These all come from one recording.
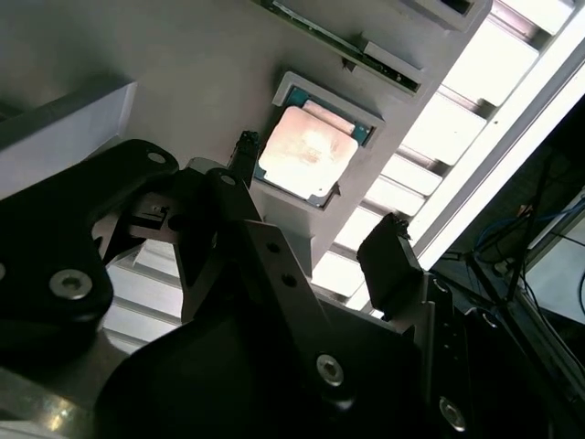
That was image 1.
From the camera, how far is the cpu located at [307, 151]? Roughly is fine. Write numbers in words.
one hundred ninety-one millimetres
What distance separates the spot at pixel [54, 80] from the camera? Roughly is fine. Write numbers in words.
one hundred eighty-nine millimetres
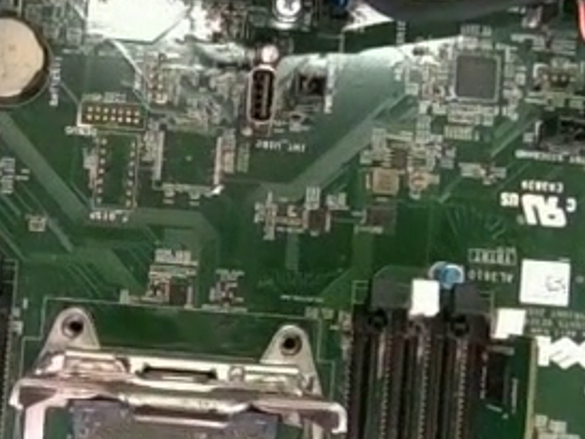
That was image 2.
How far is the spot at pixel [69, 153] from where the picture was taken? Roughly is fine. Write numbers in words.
two hundred fifteen millimetres
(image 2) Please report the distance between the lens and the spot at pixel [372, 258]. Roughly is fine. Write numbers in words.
two hundred twenty-five millimetres
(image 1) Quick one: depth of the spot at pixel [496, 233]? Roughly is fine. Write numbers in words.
one thousand one hundred forty-nine millimetres
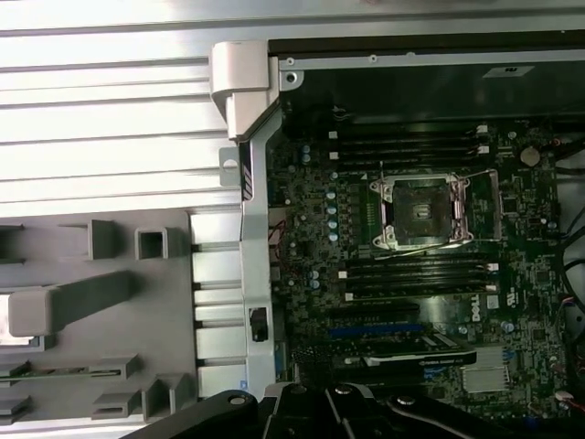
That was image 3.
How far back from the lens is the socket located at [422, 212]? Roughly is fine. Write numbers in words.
three hundred sixty-three millimetres
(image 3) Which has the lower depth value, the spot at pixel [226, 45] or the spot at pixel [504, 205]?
the spot at pixel [226, 45]
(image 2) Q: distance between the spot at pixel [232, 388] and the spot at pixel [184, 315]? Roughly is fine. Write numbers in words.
twenty-four millimetres
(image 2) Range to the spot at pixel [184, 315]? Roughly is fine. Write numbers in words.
two hundred sixteen millimetres
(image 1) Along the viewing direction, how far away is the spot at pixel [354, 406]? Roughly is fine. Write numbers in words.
sixty-one millimetres
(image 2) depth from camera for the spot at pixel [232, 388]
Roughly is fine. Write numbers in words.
two hundred three millimetres
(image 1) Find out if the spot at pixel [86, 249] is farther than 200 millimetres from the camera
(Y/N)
N
